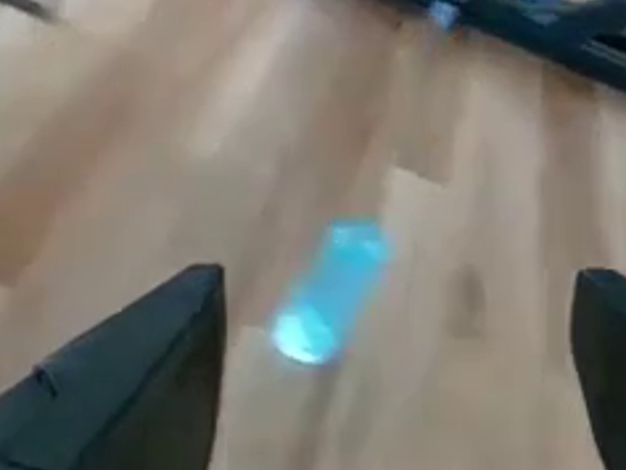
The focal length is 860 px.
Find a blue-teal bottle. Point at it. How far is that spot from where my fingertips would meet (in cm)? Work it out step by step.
Where the fingertips would meet: pixel (417, 310), depth: about 11.0 cm
Blue-teal bottle: pixel (318, 312), depth: about 33.1 cm
Forward = object depth - fingertip depth = 33.1 - 11.0 = 22.1 cm
Right of the fingertips: about -1.8 cm
Down from the fingertips: about 4.0 cm
Distance = sqrt(forward^2 + right^2 + down^2) = sqrt(22.1^2 + (-1.8)^2 + 4.0^2) = 22.5 cm
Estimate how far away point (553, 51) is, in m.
0.631
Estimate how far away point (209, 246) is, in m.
0.372
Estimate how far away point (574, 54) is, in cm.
63.1
